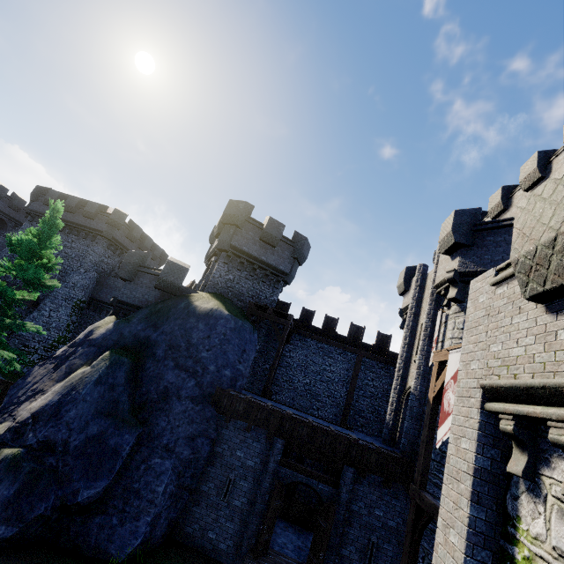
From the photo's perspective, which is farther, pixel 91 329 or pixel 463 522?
pixel 91 329

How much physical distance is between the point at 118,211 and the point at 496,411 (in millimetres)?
33629

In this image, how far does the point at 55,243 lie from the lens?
15.2 metres

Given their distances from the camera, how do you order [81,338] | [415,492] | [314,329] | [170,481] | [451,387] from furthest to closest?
1. [314,329]
2. [81,338]
3. [170,481]
4. [415,492]
5. [451,387]

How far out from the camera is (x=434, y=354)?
1012 cm

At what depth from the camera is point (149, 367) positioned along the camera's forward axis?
13.1m

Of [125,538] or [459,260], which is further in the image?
[459,260]

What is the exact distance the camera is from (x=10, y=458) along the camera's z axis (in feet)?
30.5

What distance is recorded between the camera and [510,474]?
4.71 metres

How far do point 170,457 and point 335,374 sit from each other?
38.5 ft

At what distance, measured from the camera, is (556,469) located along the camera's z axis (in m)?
3.98

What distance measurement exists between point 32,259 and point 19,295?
265cm

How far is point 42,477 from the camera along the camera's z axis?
926 centimetres

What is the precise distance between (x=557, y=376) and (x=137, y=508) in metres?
12.8

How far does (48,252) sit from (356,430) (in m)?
20.9

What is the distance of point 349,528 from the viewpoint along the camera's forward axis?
11086 mm

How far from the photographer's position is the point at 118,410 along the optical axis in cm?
1123

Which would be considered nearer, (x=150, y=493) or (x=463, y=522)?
(x=463, y=522)

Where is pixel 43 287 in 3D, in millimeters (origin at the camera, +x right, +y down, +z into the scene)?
(-12614, 303, 14922)

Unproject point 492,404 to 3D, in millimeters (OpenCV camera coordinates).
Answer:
(3735, 2185, 5012)

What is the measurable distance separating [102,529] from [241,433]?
17.8 feet

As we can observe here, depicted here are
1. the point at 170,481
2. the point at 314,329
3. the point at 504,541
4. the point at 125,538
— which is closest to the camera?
the point at 504,541

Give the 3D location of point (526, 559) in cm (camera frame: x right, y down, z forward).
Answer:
(348, 394, 401)
